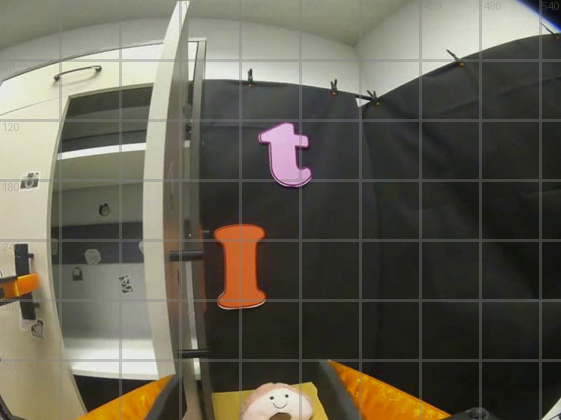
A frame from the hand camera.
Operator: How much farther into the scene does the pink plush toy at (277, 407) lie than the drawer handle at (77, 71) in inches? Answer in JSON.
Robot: {"result_in": 2.9}
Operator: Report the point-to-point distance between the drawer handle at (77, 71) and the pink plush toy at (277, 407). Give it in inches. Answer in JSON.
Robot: {"result_in": 21.3}
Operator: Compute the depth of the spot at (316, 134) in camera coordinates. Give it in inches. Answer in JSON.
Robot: {"result_in": 21.9}
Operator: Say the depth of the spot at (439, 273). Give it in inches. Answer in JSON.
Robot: {"result_in": 16.2}
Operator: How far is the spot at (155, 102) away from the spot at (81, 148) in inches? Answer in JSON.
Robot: {"result_in": 13.3}
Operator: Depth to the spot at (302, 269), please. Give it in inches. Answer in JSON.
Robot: {"result_in": 19.5}
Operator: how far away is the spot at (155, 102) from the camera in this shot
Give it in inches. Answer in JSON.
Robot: {"result_in": 4.1}
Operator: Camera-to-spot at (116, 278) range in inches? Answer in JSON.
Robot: {"result_in": 12.6}
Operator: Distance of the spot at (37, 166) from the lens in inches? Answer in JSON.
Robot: {"result_in": 7.5}
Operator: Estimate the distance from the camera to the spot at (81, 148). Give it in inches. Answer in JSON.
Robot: {"result_in": 13.3}
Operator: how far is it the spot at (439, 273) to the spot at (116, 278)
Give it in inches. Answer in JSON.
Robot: {"result_in": 19.6}
